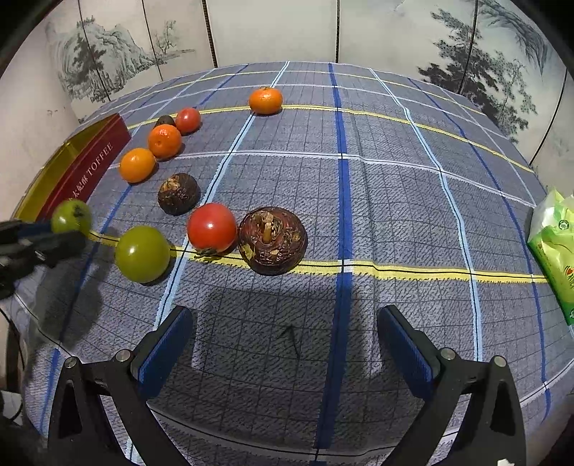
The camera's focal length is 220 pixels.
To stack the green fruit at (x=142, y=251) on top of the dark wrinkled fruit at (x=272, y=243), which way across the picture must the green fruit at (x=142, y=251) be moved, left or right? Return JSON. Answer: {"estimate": "right"}
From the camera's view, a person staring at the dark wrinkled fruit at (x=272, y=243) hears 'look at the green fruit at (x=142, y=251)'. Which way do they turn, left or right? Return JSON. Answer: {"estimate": "left"}
